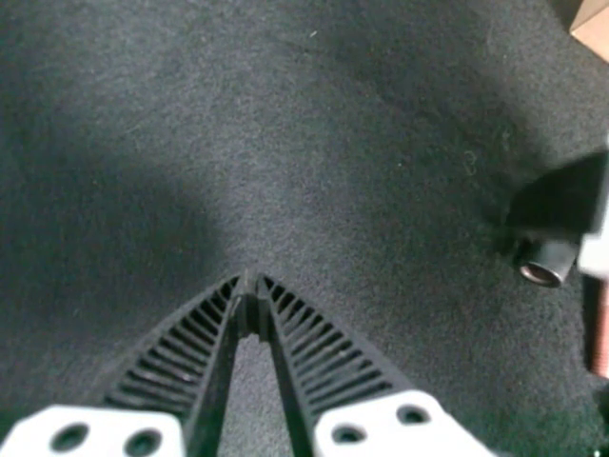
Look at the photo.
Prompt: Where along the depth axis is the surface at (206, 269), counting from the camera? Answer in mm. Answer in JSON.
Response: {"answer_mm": 147}

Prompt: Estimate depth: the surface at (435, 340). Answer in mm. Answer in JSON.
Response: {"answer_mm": 156}

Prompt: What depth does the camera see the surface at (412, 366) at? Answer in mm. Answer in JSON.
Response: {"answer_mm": 153}

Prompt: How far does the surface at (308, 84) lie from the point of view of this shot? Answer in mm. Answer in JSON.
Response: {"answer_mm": 165}

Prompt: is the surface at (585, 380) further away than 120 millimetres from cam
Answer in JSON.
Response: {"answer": true}

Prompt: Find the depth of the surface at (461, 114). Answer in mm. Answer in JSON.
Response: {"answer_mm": 174}

